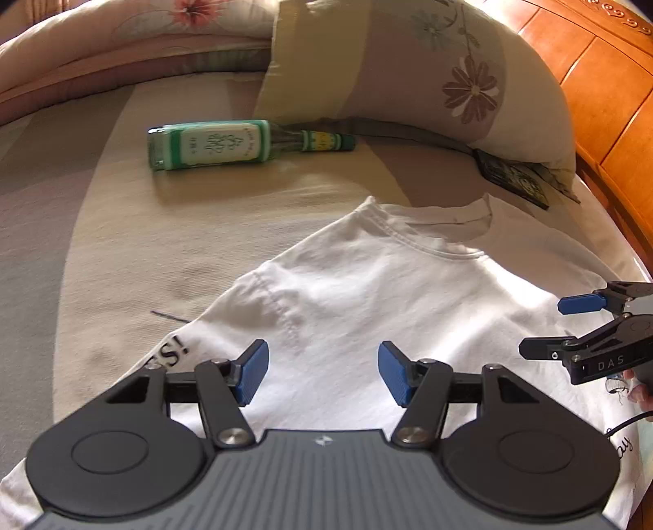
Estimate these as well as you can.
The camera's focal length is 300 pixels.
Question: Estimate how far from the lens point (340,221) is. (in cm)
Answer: 27.8

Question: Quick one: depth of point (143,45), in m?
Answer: 0.344

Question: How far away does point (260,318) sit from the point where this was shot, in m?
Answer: 0.211

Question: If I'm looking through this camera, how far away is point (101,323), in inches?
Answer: 7.0

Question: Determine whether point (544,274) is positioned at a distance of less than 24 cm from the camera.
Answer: no

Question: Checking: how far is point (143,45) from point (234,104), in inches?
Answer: 9.3

